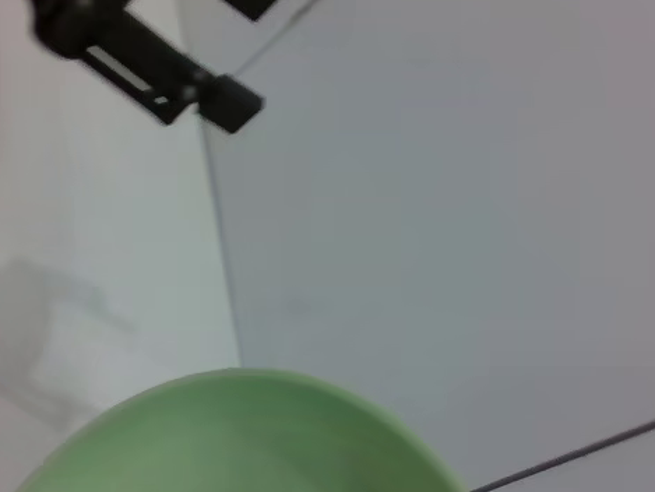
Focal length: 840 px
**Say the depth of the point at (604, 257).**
The camera is 46.4 centimetres from the point at (604, 257).

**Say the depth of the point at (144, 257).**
The camera is 60.8 centimetres from the point at (144, 257).

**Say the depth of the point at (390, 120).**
The camera is 59.5 centimetres from the point at (390, 120).

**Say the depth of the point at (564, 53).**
The camera is 51.4 centimetres from the point at (564, 53).

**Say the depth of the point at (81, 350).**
The camera is 52.5 centimetres from the point at (81, 350).

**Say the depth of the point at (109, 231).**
The camera is 59.4 centimetres from the point at (109, 231).

